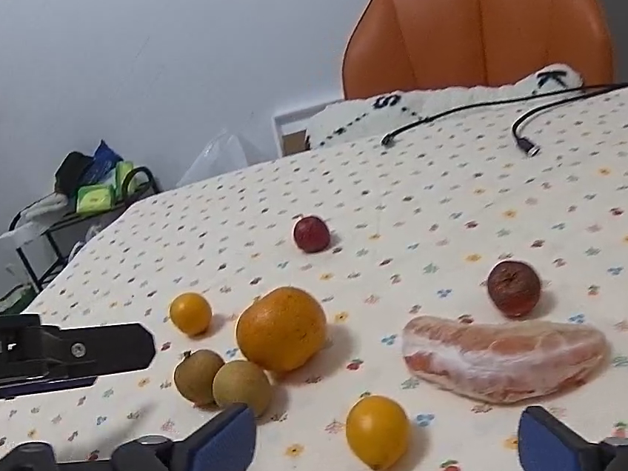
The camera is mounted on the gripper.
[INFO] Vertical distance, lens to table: 161mm
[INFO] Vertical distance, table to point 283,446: 0mm
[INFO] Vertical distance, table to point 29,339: 97mm
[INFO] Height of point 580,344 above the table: 17mm
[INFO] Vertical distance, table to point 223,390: 18mm
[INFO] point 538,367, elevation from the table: 16mm
